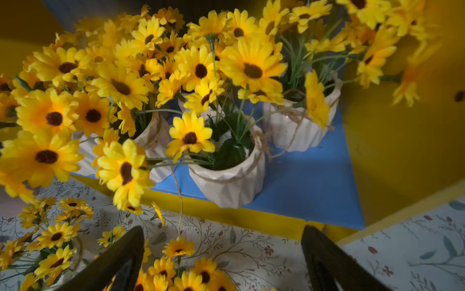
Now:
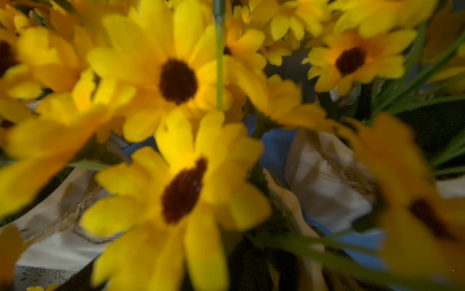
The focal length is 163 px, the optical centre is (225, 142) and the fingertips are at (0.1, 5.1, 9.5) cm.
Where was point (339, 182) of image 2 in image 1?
[279, 114]
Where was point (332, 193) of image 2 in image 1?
[278, 121]
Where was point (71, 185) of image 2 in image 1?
[151, 127]
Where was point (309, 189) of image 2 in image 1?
[270, 123]
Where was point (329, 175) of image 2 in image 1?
[274, 112]
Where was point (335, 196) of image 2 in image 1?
[279, 122]
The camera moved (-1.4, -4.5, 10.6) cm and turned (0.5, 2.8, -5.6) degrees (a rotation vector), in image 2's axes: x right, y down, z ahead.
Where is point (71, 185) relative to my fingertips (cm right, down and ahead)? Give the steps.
Match in image 1: (151, 127)
Lens distortion: small
Without the rotation = (151, 127) rotated by (-0.5, -2.8, 5.6) degrees = (143, 120)
Disparity in x = 143 - 71 = 72 px
Pixels from centre = 143 - 225 = -82 px
Depth = (focal length · move right - pixels from centre · move ahead) / disparity = (163 · (-1.4) - (-82) · 10.6) / 72 = (-228.2 - (-869.2)) / 72 = 641 / 72 = 8.9 cm
Right of the camera = (x - centre x) · depth / focal length = (71 - 225) · 8.9 / 163 = -8.4 cm
Down from the camera = (y - centre y) · depth / focal length = (185 - 142) · 8.9 / 163 = 2.3 cm
Offset = (right, down, depth) - fingertips = (-8.4, 2.3, 8.9) - (0.1, 5.1, 9.5) = (-8.5, -2.8, -0.6) cm
Between the fingers? no
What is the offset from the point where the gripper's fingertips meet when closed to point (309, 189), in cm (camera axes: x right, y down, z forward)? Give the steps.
Match in image 1: (270, 123)
Lens distortion: small, but non-square pixels can throw off triangulation
Estimated depth ≈ 12.4 cm
Right of the camera ≈ 6.4 cm
Down from the camera ≈ 3.3 cm
Offset = (right, down, depth) - fingertips = (6.4, 3.3, 12.4) - (0.1, 5.1, 9.5) = (6.3, -1.8, 2.9) cm
Between the fingers? no
